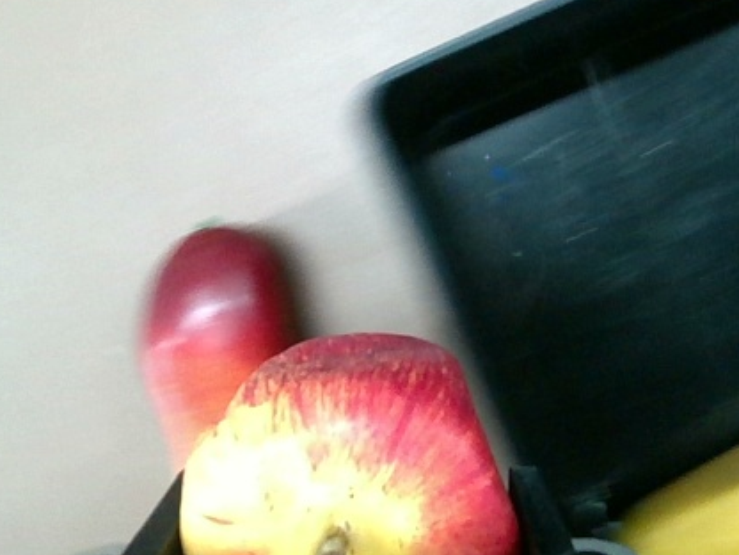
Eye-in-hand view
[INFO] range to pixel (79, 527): 14.2 in.
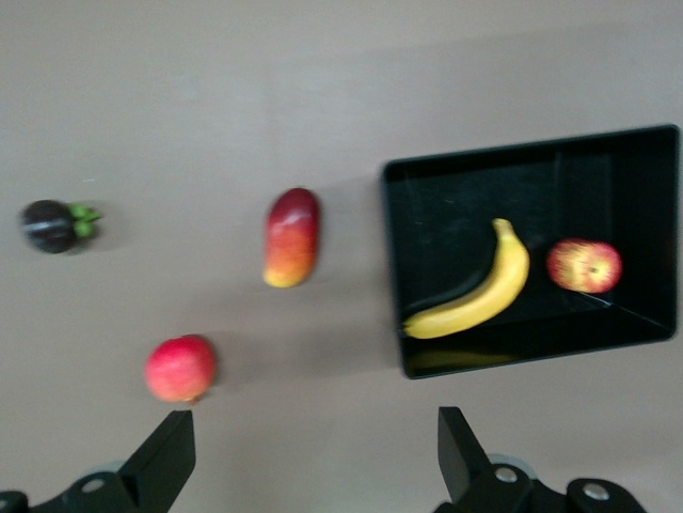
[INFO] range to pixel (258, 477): 23.2 in.
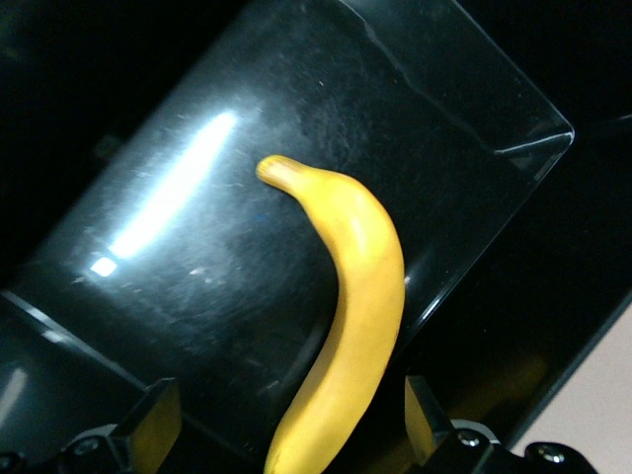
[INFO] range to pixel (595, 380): 10.8 in.
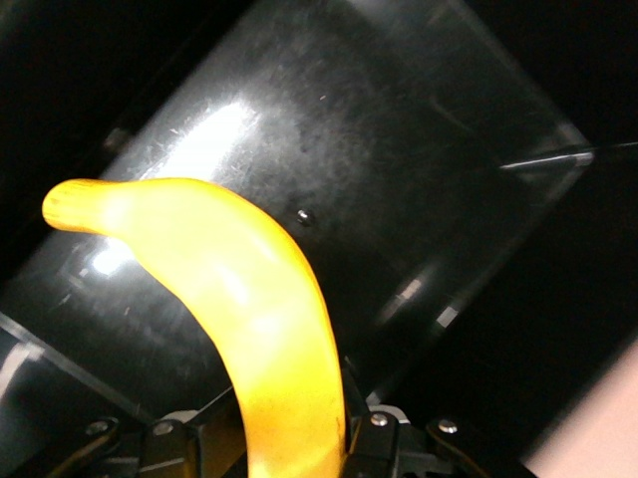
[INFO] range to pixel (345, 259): 8.9 in.
